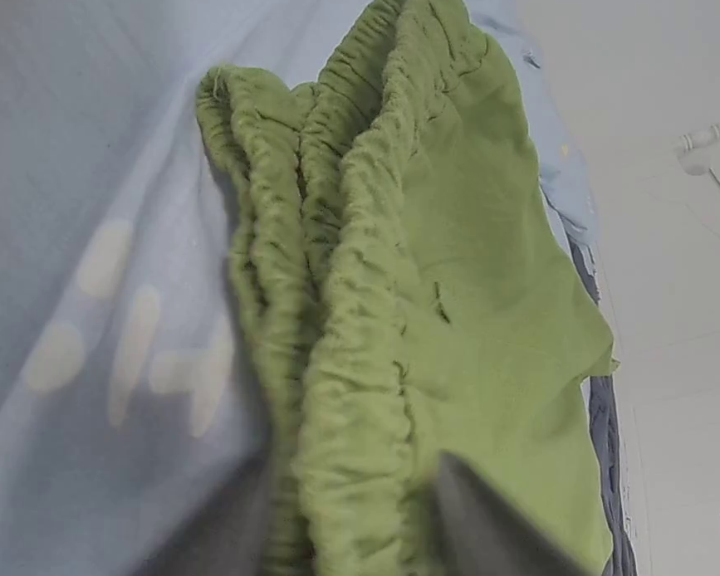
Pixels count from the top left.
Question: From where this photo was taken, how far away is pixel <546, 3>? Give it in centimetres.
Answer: 128.8 cm

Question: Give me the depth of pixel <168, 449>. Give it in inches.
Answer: 3.2 in

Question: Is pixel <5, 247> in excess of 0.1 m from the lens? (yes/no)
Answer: No

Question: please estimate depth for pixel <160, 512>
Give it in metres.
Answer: 0.076 m

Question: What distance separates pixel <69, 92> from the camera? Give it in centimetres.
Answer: 7.3 cm

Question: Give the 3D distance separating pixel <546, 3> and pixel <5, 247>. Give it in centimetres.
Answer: 176.3 cm

